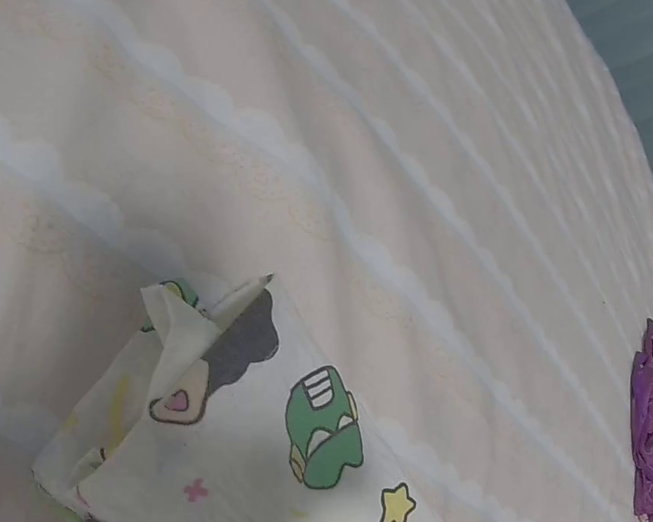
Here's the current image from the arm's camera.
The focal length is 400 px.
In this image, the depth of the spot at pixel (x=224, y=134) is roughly 186 mm.
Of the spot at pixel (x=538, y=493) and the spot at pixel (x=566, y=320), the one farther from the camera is the spot at pixel (x=566, y=320).
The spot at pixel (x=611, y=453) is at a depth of 373 mm.
